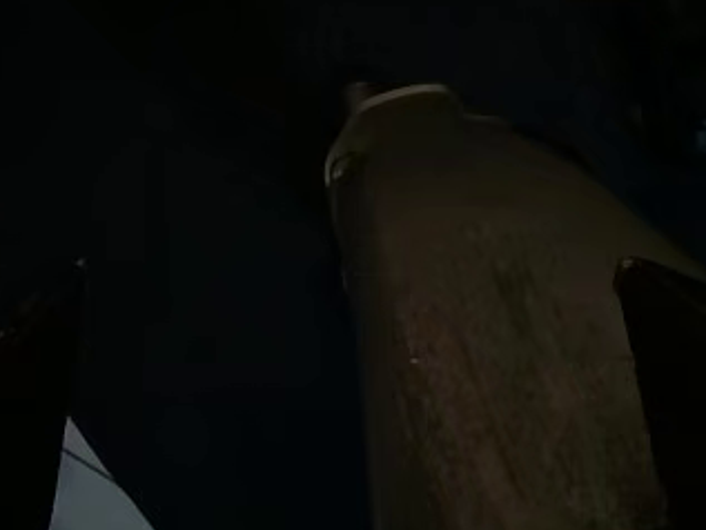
Where along the depth axis is the surface at (141, 335), counting from the camera? Reply in plain English.
Around 26.0 inches.
Is it the surface at (348, 34) or the surface at (575, 453) that's closer to the camera? Reply in plain English.
The surface at (575, 453) is in front.
Judging from the image, how far is the surface at (517, 59) from the surface at (114, 230)? Reply in plain English.
I get 12.2 inches.
Is it more than 50 inches from the camera to the surface at (114, 230)? Write 1 for yes and 0 for no.
0
distance from camera to the surface at (83, 101)? Reply in plain English.
24.1 inches, roughly.
